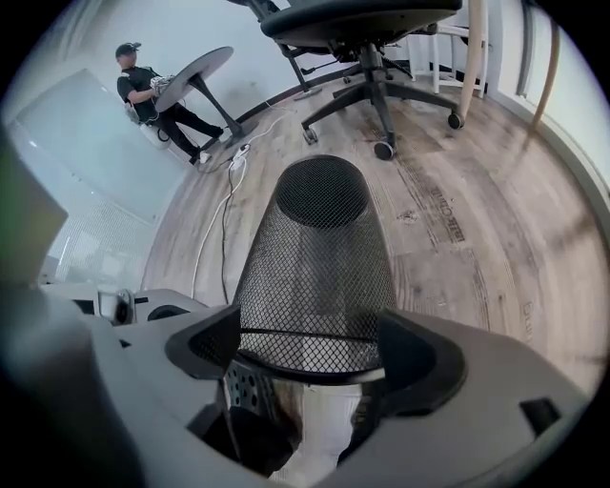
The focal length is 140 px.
Tell me if the spot at [233, 308] is beyond 5 centimetres from the camera.
Answer: yes
The spot at [381, 162] and the spot at [238, 116]: which is further from the camera?
Answer: spot at [238, 116]
quick q: the spot at [233, 313] under 3 centimetres from the cam?
Answer: no
please estimate depth for the spot at [243, 234]
Answer in cm. Number only.
Answer: 48.9
